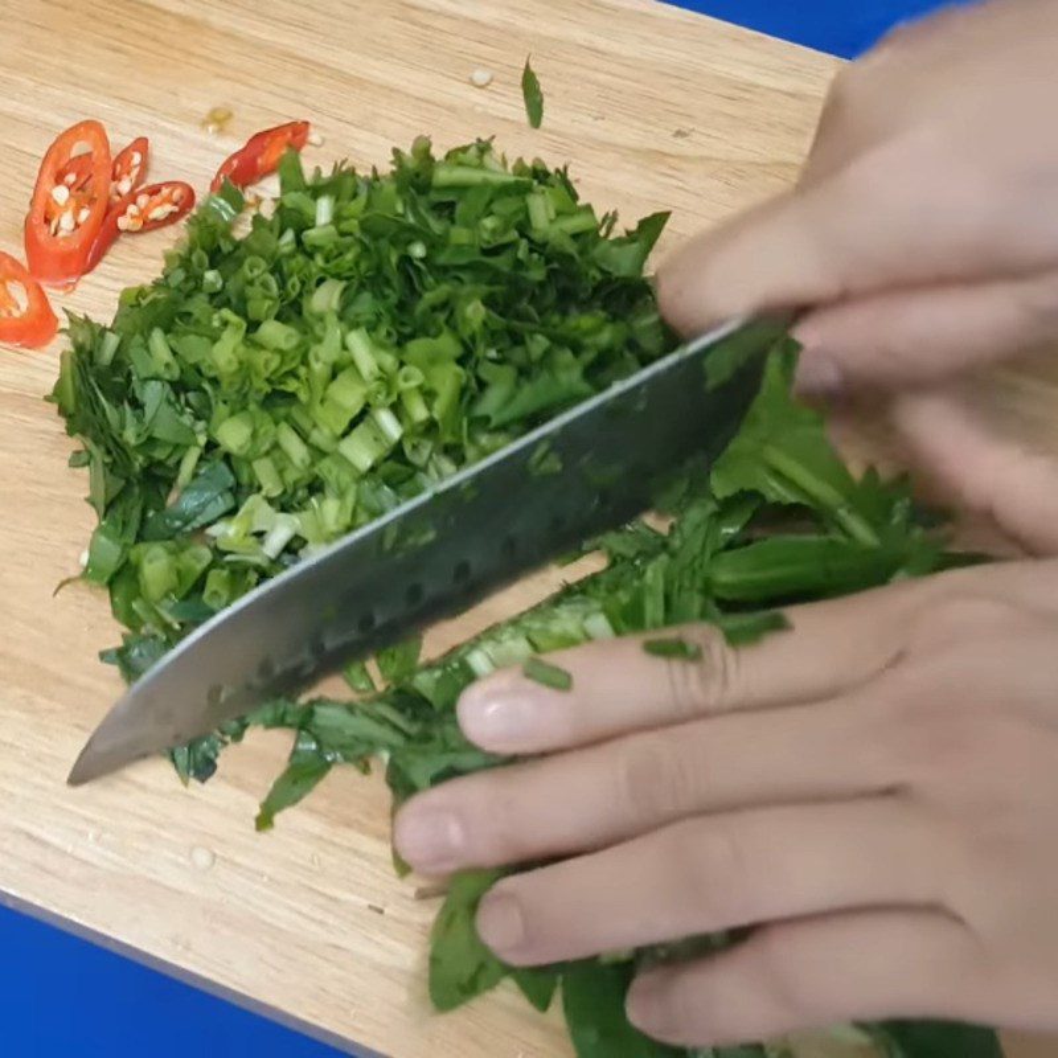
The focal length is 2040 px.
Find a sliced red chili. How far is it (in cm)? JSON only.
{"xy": [68, 204], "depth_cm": 46.6}
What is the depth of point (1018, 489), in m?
0.39
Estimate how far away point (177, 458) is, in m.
0.44
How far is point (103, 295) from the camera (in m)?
0.47
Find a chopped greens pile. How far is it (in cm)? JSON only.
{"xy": [335, 366], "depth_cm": 42.5}
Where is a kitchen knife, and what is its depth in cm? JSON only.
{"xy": [445, 548], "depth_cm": 41.4}
